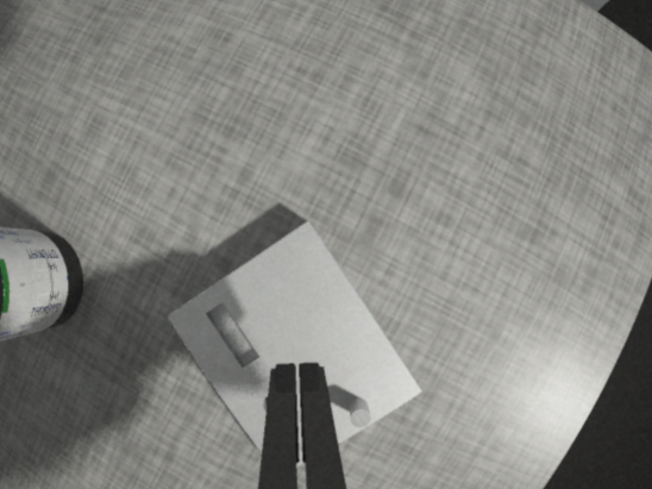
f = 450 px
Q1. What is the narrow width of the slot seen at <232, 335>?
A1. 0.9cm.

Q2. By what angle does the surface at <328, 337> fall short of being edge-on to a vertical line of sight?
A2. 90°.

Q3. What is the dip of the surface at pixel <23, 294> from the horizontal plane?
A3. 90°.

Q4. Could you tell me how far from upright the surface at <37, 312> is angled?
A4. 0°.

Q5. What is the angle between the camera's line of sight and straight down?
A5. 1°.

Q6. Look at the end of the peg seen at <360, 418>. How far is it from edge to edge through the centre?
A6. 0.8cm.

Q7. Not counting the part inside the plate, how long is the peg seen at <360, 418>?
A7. 1.4cm.

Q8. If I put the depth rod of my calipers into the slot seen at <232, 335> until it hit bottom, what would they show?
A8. 0.6cm.

